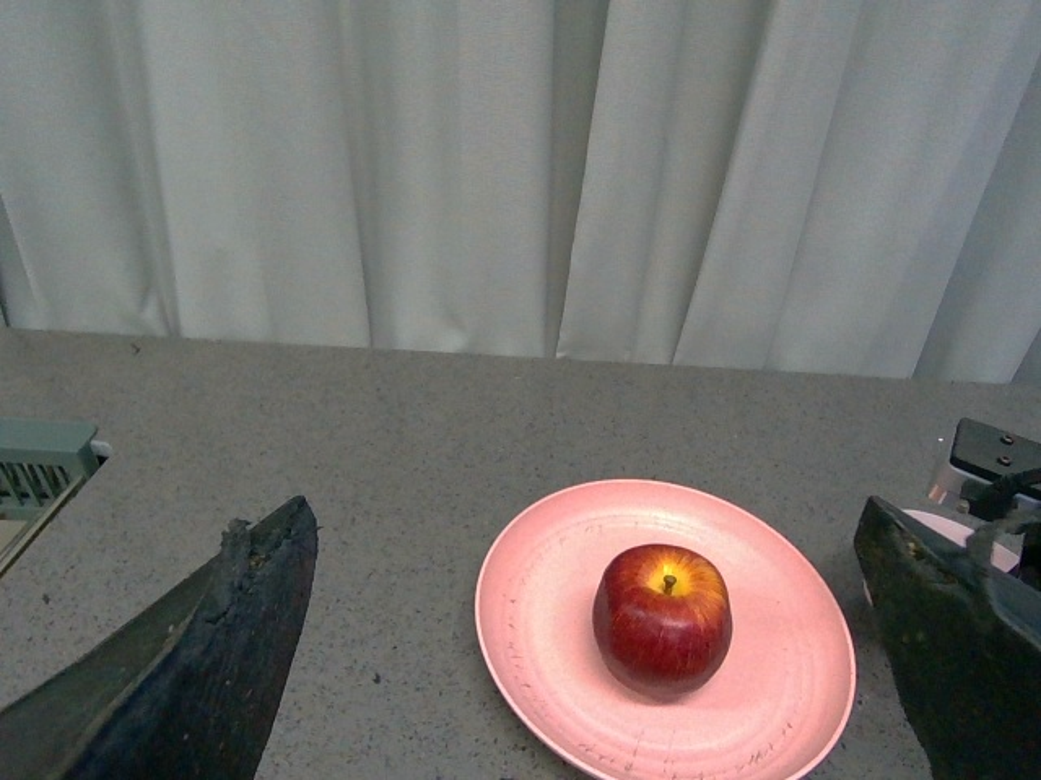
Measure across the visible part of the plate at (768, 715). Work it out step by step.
True size ≈ 22.5 cm
Edge pixels: (477, 629), (846, 629)
Apparent size = 846 - 477 = 369 px
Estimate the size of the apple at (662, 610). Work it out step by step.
True size ≈ 8.3 cm
Edge pixels: (662, 543), (662, 697)
Apparent size = 697 - 543 = 154 px
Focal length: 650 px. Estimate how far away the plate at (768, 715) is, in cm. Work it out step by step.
Depth = focal length · true size / apparent size = 650 · 22.5 / 369 = 39.6 cm
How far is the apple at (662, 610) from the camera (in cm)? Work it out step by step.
Depth = focal length · true size / apparent size = 650 · 8.3 / 154 = 35.0 cm
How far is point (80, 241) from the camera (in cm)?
64.9
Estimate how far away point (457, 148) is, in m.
0.59
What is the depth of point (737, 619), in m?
0.42
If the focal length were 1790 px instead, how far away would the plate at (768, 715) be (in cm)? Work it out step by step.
Depth = focal length · true size / apparent size = 1790 · 22.5 / 369 = 109.1 cm
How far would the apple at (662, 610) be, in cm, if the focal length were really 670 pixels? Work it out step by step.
Depth = focal length · true size / apparent size = 670 · 8.3 / 154 = 36.1 cm
